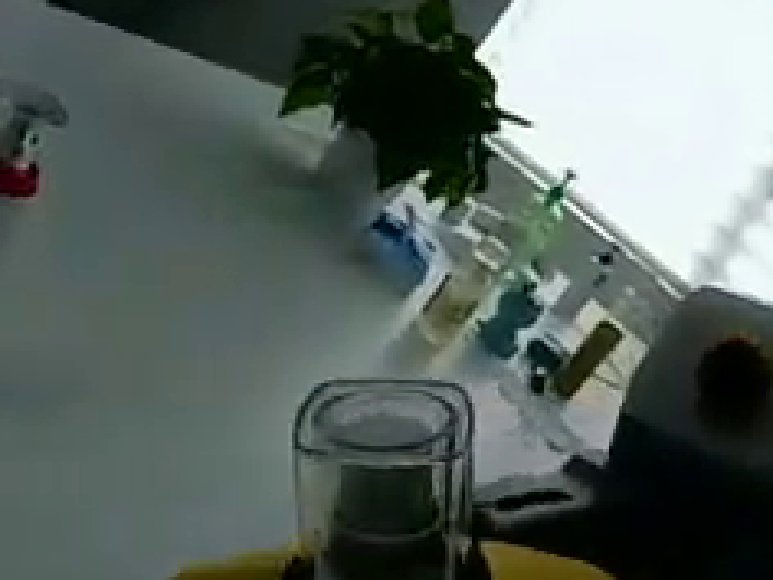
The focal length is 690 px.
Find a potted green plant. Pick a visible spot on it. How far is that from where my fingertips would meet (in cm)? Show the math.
Where the fingertips would meet: pixel (358, 503), depth ≈ 12.4 cm
Potted green plant: pixel (401, 80), depth ≈ 106.3 cm
Forward = object depth − fingertip depth = 106.3 − 12.4 = 93.9 cm
Right of the fingertips ≈ 4.8 cm
Down from the fingertips ≈ -29.4 cm
Straight-line distance = √(forward² + right² + down²) = √(93.9² + 4.8² + (-29.4)²) = 98.5 cm
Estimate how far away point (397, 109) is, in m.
1.06
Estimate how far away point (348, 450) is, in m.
0.10
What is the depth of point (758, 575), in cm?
15.4
